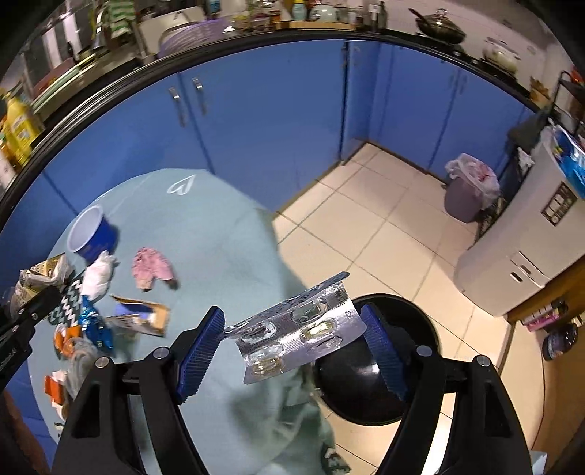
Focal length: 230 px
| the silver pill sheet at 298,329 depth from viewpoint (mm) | 116 |
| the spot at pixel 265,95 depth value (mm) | 573 |
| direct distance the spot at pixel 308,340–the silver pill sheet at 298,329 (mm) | 8 |
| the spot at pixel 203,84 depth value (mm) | 412 |
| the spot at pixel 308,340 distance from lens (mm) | 112 |
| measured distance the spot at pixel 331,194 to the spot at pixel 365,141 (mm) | 578 |
